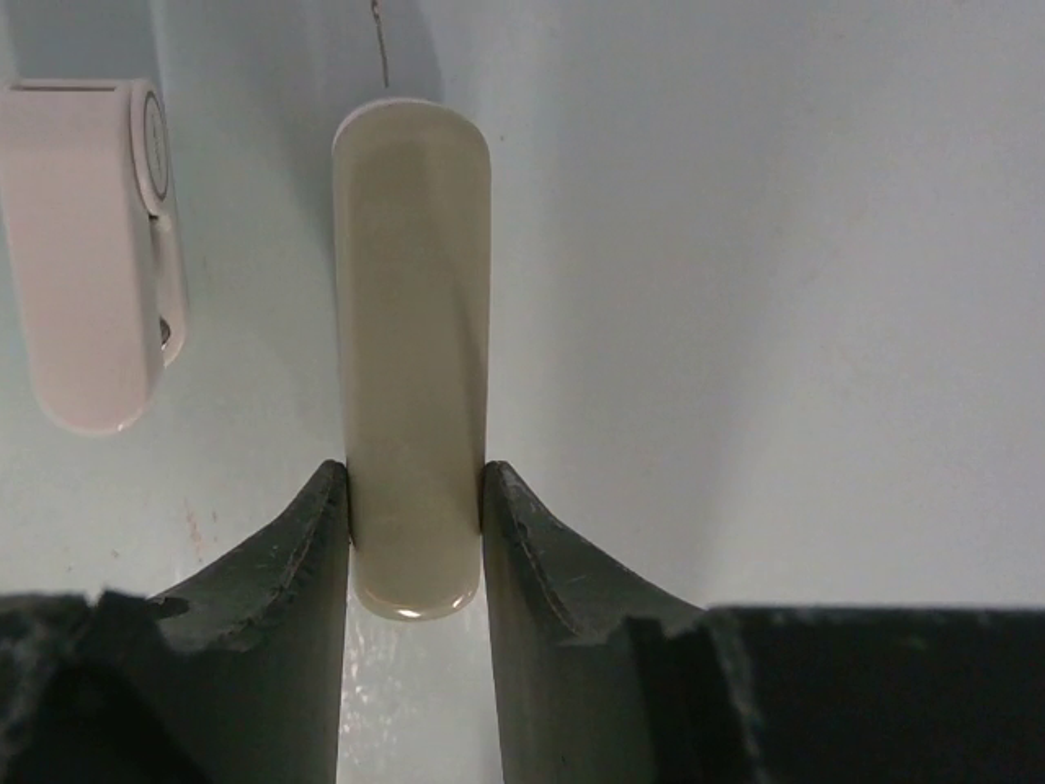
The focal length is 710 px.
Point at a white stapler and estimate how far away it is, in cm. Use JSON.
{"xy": [90, 245], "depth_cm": 12.7}
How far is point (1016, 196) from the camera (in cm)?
19.5
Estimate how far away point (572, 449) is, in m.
0.21
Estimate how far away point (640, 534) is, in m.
0.23
